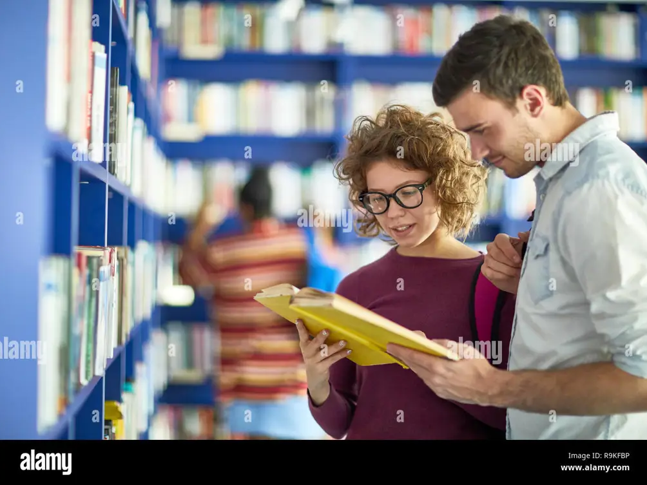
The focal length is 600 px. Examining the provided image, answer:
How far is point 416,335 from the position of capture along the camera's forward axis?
0.92 m

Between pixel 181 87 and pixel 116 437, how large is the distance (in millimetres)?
2274

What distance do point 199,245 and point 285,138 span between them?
80cm

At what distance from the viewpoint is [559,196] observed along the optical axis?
3.23 ft

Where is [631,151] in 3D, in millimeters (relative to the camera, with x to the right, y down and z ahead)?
(514, -153, 995)

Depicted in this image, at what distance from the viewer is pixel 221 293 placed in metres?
2.41

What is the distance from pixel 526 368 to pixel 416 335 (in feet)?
0.83

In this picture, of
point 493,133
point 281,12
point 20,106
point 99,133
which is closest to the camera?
point 20,106

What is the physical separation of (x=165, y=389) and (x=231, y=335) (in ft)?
4.55

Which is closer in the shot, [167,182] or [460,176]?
[460,176]

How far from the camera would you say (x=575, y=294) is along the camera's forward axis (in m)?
0.98

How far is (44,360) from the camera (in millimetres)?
946

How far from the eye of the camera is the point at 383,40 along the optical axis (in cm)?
350

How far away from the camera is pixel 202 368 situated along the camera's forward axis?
3.52 m

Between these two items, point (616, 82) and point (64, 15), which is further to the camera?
point (616, 82)

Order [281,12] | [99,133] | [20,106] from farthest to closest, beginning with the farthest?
[281,12] → [99,133] → [20,106]

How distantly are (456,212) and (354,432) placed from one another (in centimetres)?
56

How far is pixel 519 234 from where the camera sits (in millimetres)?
1241

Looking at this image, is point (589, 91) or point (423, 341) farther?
point (589, 91)

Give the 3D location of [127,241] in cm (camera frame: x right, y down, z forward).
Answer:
(-70, 0, 214)

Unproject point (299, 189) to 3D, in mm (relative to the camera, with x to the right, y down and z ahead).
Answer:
(-140, -318, 3555)

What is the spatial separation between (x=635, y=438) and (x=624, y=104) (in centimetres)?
307

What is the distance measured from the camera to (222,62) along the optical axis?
370 centimetres
